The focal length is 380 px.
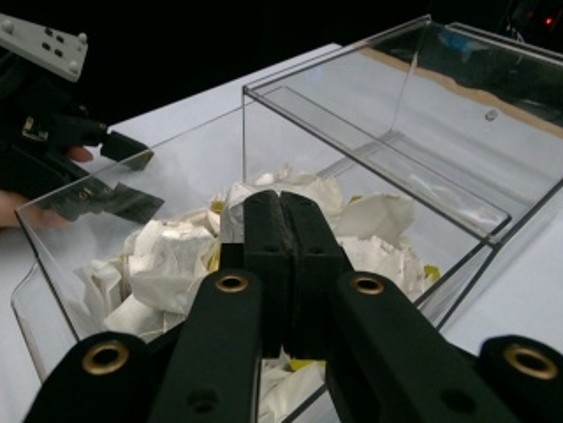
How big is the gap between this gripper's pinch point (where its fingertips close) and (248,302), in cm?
4.6

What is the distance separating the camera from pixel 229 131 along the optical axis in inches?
8.98

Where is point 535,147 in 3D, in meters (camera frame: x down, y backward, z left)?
(-0.047, -0.299, -0.187)

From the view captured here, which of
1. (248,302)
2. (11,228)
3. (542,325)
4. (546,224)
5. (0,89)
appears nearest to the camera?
(248,302)

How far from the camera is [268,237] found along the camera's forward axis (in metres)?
0.088

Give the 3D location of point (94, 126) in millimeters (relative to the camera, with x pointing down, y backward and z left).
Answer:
(-68, -291, 149)

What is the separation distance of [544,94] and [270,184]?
20.2 centimetres

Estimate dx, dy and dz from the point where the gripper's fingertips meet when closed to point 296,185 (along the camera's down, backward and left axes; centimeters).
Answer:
(-2.2, -12.7, -1.1)

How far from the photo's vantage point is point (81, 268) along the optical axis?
0.201 m

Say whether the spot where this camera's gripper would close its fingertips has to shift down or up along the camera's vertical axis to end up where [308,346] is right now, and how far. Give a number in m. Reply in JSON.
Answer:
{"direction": "down", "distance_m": 0.023}

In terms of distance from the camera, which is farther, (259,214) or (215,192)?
(215,192)

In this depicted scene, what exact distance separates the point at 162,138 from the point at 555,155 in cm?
32.5

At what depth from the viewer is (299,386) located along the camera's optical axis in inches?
6.55

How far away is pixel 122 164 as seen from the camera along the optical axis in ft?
0.622

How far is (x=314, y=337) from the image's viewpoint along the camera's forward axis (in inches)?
3.29

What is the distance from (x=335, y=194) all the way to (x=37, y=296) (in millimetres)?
152

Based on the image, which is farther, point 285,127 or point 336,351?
point 285,127

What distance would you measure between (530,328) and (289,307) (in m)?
0.230

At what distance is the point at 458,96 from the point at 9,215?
0.348 metres

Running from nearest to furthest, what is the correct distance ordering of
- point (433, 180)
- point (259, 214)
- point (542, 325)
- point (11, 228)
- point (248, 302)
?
point (248, 302)
point (259, 214)
point (433, 180)
point (542, 325)
point (11, 228)

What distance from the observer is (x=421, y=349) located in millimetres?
59

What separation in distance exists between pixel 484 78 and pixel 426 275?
0.672 ft

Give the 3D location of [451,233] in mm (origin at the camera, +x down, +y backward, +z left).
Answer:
(9, -163, -69)

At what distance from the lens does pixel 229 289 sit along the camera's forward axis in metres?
0.071

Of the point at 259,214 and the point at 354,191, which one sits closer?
the point at 259,214

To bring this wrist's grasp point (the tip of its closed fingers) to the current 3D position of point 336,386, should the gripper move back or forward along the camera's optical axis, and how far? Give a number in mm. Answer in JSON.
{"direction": "back", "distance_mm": 36}

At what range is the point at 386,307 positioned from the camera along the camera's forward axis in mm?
67
